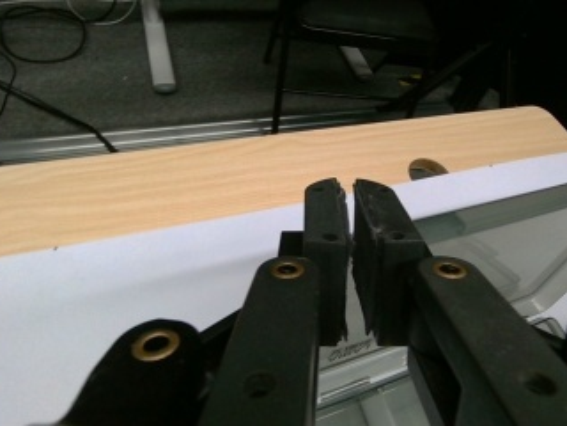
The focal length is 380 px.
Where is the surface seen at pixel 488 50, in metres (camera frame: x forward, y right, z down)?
(1.208, 0.679, -0.539)

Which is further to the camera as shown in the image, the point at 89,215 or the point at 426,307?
the point at 89,215

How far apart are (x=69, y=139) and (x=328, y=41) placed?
77.6 cm

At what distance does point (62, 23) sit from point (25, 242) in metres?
1.41

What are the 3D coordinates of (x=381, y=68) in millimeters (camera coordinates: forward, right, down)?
(1556, 410, -599)

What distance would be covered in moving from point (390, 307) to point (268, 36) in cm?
164.1

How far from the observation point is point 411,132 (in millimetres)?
435

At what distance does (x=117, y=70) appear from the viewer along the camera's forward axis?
4.326 feet

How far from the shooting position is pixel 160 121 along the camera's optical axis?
1225mm

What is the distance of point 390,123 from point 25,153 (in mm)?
1055

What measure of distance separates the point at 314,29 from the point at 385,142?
63.9 cm

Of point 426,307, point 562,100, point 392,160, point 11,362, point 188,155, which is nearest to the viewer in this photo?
point 426,307

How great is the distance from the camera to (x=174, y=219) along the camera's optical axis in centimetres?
33.4

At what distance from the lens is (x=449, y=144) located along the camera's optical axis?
0.43 meters

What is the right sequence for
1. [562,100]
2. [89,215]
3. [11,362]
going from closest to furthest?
[11,362] < [89,215] < [562,100]

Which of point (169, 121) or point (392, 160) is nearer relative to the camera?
point (392, 160)

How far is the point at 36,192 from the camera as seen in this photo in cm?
33.1

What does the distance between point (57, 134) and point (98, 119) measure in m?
0.11

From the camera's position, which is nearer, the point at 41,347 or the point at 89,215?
the point at 41,347

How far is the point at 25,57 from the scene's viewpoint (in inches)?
50.83

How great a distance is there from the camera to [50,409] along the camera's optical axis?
23.2cm

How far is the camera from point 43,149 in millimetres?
1115

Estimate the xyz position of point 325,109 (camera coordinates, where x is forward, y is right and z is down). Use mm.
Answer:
(1369, 152, -372)
